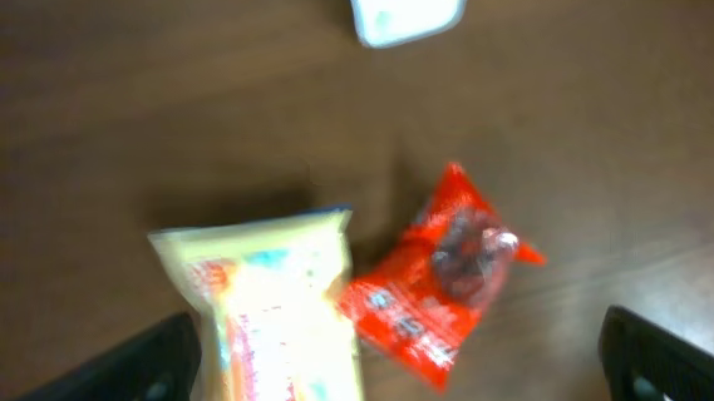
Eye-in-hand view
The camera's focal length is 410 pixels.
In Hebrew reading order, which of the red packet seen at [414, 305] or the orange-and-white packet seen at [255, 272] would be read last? The orange-and-white packet.
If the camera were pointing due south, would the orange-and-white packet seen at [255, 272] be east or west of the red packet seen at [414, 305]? East.
